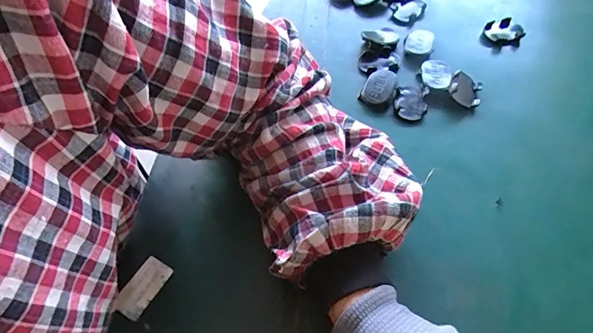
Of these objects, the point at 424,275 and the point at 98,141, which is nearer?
the point at 98,141

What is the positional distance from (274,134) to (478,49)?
293 mm

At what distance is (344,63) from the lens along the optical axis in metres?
0.422

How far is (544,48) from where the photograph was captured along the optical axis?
422 mm

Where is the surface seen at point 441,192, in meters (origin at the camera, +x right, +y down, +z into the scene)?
(0.125, 0.022, 0.332)

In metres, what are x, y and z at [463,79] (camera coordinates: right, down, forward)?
(0.167, -0.087, 0.383)

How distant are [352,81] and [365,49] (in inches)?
1.59

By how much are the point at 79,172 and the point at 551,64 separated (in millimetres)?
456

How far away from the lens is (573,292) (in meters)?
0.279

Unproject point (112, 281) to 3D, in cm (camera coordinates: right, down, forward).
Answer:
(-11.6, 7.3, 24.2)

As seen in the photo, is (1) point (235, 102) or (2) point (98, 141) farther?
(1) point (235, 102)

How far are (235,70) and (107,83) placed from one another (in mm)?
83

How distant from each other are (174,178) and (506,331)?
0.937 feet

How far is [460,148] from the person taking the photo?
353mm

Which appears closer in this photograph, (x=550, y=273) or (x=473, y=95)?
(x=550, y=273)

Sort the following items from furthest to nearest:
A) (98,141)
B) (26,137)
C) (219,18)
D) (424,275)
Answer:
(424,275) > (219,18) > (98,141) > (26,137)

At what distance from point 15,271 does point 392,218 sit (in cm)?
19.1

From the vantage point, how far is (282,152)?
0.901ft

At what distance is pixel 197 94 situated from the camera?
23.3 centimetres

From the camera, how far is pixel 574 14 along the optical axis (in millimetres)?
469

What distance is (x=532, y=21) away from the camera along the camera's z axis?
44.7 cm

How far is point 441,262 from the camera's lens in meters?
0.294

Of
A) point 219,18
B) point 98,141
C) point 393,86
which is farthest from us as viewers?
point 393,86
